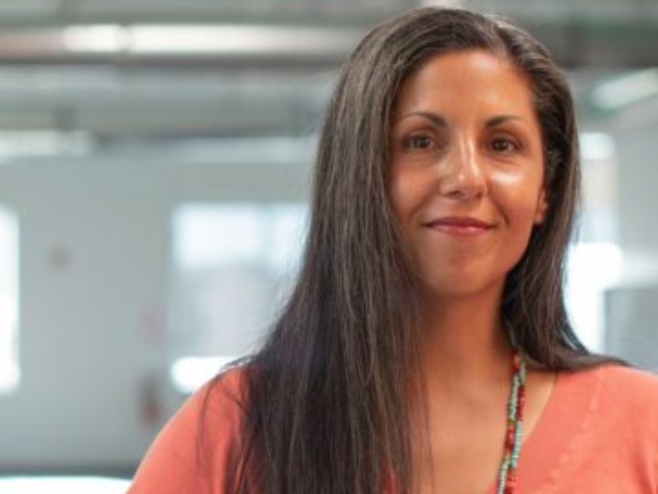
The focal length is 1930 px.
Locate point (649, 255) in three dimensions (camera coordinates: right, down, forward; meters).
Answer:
(2.88, 0.08, 18.08)

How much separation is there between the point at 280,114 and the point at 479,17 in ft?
60.6

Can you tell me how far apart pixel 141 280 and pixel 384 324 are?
1959 centimetres

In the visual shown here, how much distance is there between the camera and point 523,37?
183 centimetres

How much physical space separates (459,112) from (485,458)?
1.02 ft

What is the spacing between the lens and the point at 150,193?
2128cm

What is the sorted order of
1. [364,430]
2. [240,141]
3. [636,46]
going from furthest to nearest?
[240,141], [636,46], [364,430]

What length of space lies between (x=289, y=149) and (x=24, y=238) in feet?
10.1

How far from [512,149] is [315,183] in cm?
18

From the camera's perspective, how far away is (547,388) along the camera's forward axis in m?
1.83

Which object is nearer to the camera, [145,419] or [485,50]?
[485,50]

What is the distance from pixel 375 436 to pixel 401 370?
7cm

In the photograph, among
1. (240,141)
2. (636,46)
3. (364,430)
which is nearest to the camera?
(364,430)

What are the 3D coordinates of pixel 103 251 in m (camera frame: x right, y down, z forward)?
(-2.47, 0.04, 21.19)

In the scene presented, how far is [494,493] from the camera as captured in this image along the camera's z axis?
1.74 metres

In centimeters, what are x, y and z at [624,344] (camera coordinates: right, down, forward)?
(41, 14, 279)

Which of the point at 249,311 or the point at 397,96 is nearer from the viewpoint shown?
the point at 397,96

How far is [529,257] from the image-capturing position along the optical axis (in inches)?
73.6

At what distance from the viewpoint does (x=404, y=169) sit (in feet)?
5.77

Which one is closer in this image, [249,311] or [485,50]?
[485,50]

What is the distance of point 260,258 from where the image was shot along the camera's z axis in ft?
71.8

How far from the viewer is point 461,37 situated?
1766 millimetres

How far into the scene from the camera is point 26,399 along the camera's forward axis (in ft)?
68.9
